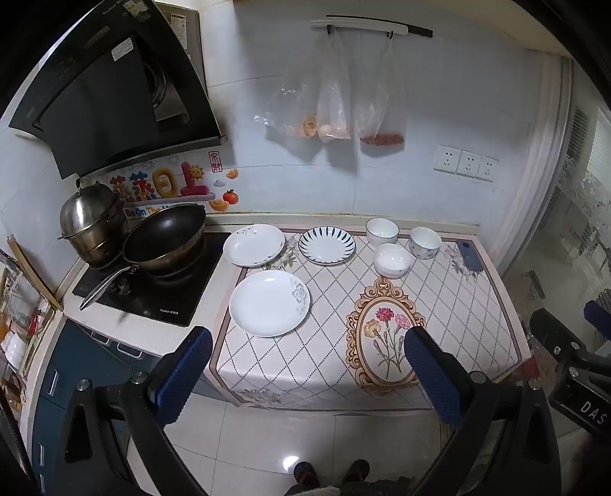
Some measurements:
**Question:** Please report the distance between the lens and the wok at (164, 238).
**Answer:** 739mm

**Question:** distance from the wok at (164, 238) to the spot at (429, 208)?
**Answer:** 981mm

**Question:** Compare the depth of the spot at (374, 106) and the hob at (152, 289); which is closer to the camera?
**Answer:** the spot at (374, 106)

